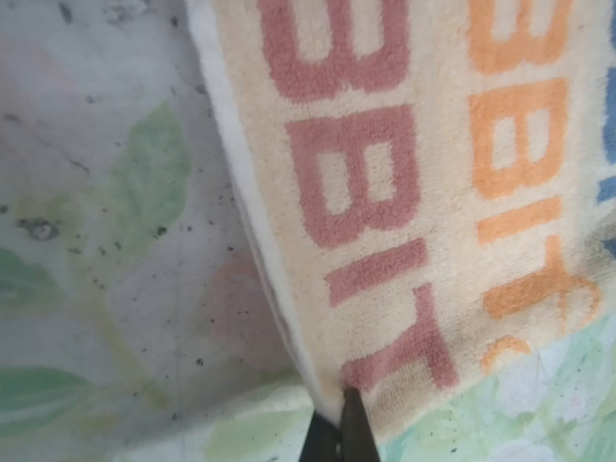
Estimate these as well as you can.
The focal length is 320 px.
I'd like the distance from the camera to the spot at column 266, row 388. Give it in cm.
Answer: approx. 11.1 cm
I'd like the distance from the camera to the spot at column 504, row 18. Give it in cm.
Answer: approx. 8.2 cm
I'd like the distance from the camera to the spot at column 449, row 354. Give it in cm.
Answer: approx. 10.5 cm
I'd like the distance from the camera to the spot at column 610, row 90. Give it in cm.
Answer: approx. 9.8 cm
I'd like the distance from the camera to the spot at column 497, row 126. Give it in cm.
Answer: approx. 9.0 cm
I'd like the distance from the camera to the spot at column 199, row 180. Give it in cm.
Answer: approx. 9.2 cm
